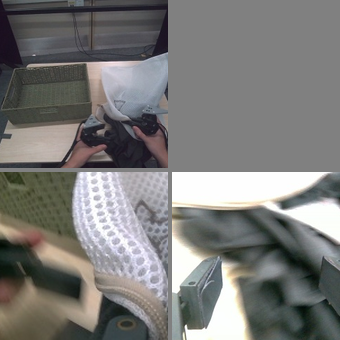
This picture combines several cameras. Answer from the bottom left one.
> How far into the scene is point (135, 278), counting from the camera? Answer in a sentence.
The range from the camera to point (135, 278) is 0.080 metres.
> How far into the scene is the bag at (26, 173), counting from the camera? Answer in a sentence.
The range from the camera to the bag at (26, 173) is 0.313 metres.
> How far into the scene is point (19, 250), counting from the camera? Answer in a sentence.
The range from the camera to point (19, 250) is 0.197 metres.
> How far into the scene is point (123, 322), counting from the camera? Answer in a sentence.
The range from the camera to point (123, 322) is 0.070 metres.
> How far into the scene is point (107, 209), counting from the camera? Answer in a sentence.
The range from the camera to point (107, 209) is 0.093 metres.
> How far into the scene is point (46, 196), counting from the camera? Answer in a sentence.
The range from the camera to point (46, 196) is 0.309 metres.
